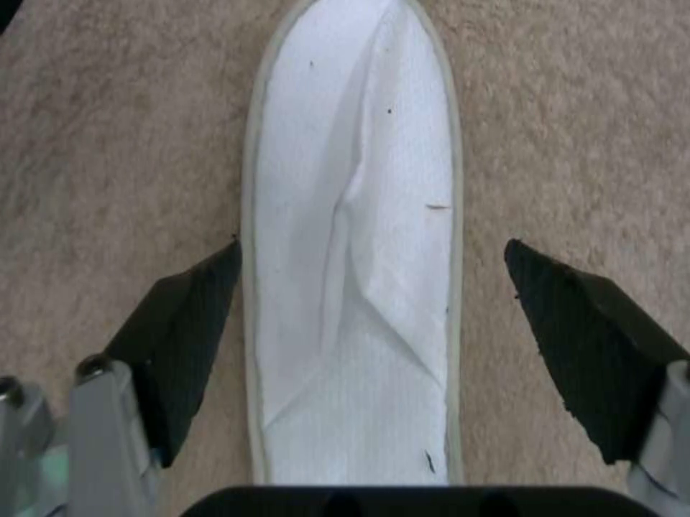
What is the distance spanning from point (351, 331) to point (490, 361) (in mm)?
73

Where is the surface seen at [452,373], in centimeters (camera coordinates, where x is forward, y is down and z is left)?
(15.1, 3.8, -4.8)

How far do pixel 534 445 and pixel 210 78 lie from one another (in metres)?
0.217

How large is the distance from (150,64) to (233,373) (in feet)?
0.453

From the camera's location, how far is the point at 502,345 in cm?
16.5

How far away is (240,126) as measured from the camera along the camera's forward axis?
185mm

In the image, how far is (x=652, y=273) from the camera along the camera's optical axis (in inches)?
6.91

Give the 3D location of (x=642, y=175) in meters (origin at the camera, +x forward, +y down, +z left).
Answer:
(0.188, -0.034, -0.165)

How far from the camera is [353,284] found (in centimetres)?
14.0

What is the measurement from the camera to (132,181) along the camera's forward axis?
17.6cm

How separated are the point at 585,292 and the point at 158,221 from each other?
0.587 feet

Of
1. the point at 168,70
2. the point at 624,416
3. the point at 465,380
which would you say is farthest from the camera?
the point at 168,70

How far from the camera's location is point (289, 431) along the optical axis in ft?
0.452

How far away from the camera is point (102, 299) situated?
6.40 inches

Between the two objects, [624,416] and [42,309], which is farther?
[42,309]

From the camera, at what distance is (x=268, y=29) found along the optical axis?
0.199 metres

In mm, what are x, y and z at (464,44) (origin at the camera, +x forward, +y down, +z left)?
(202, -95, -71)

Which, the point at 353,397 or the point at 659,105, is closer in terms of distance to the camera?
the point at 353,397

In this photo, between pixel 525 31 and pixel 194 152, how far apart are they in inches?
7.90

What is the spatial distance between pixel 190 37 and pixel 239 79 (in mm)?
37

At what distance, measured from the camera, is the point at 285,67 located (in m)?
0.168

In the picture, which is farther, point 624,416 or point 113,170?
point 113,170

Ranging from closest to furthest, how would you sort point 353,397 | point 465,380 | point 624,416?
point 624,416
point 353,397
point 465,380
